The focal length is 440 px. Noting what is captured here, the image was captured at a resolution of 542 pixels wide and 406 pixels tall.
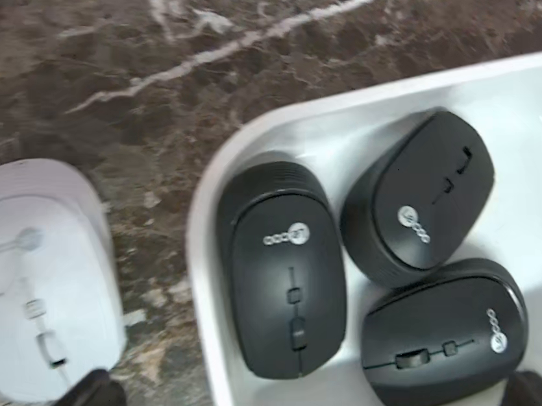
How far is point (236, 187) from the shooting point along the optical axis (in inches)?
7.79

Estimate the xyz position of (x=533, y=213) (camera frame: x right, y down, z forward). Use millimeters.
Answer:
(160, 6, 253)

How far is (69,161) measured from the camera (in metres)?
0.22

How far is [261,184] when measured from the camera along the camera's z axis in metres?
0.20

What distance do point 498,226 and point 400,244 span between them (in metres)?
0.09

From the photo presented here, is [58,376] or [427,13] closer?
[58,376]

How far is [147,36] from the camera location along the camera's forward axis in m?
0.22

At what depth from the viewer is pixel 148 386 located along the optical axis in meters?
0.23

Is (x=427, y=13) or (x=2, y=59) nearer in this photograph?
(x=2, y=59)

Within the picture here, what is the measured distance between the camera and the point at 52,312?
196 millimetres

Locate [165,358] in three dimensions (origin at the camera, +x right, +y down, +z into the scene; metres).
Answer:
(-0.049, 0.069, 0.228)

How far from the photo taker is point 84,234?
19.6cm

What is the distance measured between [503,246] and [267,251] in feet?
0.49

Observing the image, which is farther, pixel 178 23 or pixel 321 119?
pixel 178 23

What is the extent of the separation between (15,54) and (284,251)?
154 millimetres

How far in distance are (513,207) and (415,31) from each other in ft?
0.38

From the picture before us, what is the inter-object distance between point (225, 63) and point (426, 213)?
0.412ft

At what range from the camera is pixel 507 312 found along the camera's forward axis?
0.717 feet

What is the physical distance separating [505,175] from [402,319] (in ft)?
0.35

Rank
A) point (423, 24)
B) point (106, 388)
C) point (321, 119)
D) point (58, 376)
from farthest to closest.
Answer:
point (423, 24), point (58, 376), point (321, 119), point (106, 388)

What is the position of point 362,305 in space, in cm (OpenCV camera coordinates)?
(5.0, 5.0, 23.7)

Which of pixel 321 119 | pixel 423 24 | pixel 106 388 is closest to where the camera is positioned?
pixel 106 388

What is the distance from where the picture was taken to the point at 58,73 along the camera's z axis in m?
0.22
